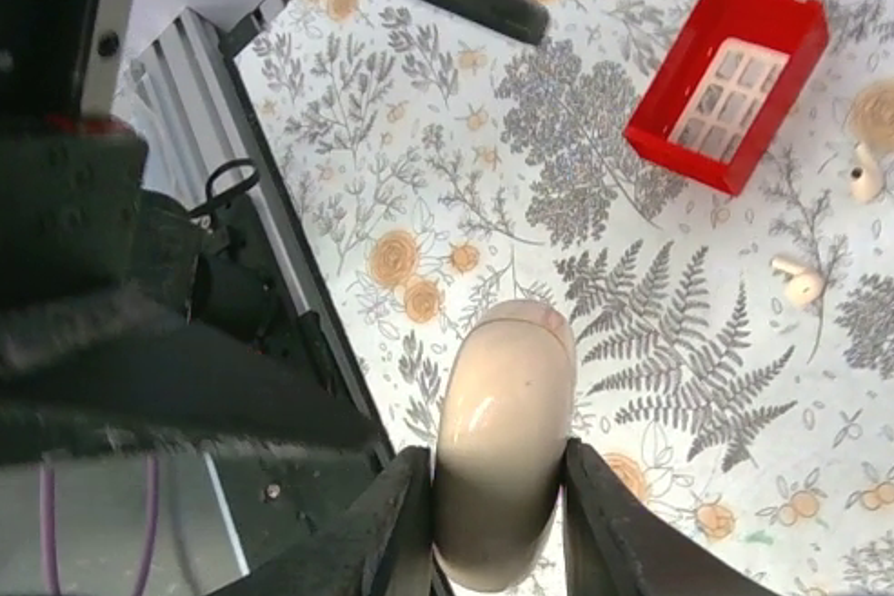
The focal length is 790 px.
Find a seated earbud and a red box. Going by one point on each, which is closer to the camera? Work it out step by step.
Seated earbud: pixel (865, 177), depth: about 37.7 cm
Red box: pixel (747, 13), depth: about 41.6 cm
Compare the depths: 37.7 < 41.6
Closer: seated earbud
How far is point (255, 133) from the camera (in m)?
0.618
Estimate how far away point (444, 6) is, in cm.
12.9
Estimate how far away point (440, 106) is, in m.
0.529
